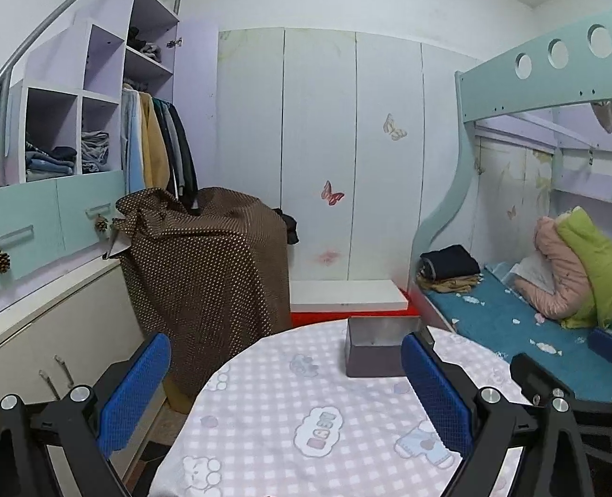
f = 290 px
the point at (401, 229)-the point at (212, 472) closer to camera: the point at (212, 472)
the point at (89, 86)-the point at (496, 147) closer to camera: the point at (89, 86)
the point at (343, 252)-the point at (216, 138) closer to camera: the point at (216, 138)
